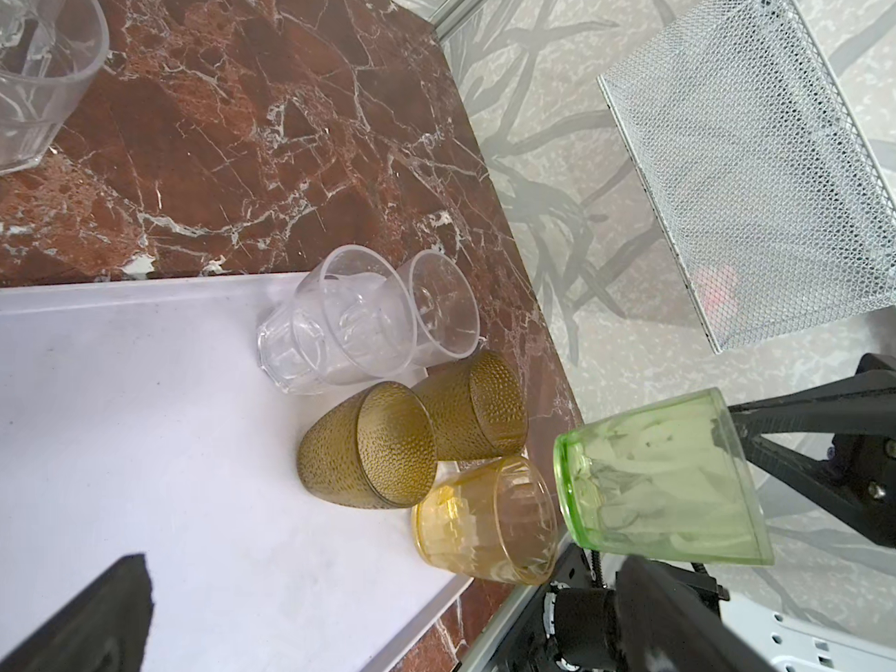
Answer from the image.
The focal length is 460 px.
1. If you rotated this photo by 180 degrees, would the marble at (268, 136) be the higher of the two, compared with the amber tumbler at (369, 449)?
no
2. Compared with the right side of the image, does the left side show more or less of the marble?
more
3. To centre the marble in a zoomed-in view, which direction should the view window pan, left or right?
left
